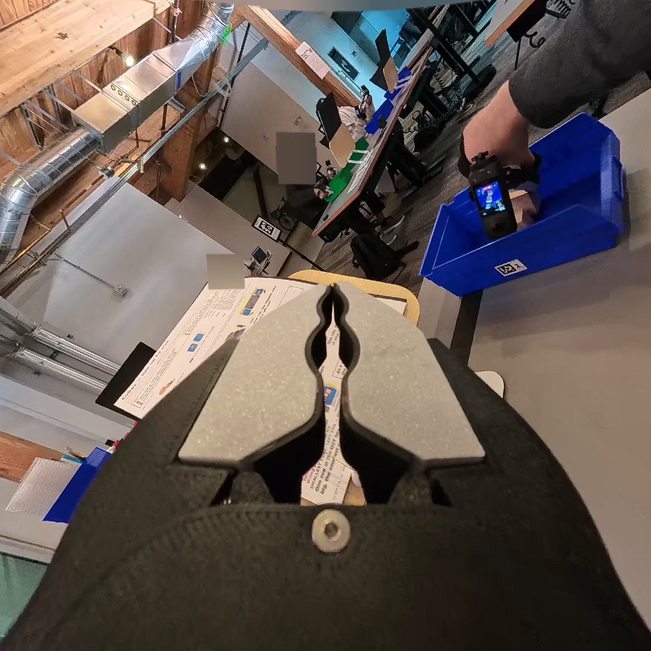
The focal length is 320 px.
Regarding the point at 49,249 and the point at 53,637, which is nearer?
the point at 53,637

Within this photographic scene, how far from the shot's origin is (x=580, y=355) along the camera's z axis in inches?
15.25

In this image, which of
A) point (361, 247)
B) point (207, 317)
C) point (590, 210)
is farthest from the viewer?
point (361, 247)

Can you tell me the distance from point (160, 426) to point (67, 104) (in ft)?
15.648

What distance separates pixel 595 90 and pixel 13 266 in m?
4.725

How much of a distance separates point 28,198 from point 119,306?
5.607ft

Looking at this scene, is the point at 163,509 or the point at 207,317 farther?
the point at 207,317

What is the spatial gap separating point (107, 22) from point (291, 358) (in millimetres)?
4250

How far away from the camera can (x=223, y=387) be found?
0.080 m

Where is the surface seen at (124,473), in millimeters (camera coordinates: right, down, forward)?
(-38, 28, 63)

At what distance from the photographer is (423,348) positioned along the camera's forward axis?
0.298 ft

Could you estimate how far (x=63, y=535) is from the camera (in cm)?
5.5

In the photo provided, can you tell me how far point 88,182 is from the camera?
401.0cm

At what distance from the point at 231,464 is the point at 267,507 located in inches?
0.55

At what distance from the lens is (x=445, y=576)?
4.5 centimetres

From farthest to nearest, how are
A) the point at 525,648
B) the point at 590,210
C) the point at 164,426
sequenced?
1. the point at 590,210
2. the point at 164,426
3. the point at 525,648

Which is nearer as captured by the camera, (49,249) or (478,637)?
(478,637)

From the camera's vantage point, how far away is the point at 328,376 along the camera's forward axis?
1.411 ft

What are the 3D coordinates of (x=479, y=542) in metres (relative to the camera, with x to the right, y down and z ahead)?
(0.023, 0.033, 0.049)

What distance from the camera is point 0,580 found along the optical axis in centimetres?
353.8

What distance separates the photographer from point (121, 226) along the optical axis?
4240mm

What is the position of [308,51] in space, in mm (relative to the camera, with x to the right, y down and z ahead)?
(-215, -3430, 3797)

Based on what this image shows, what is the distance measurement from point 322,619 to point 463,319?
0.616 metres
